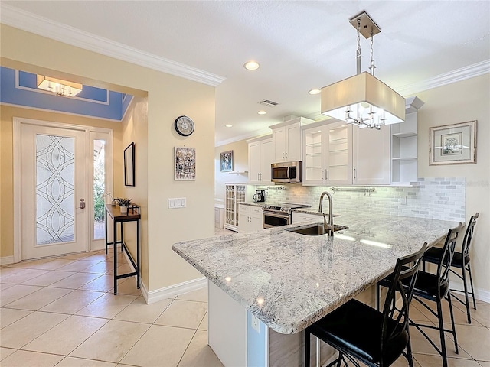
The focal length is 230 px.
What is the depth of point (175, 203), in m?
2.676
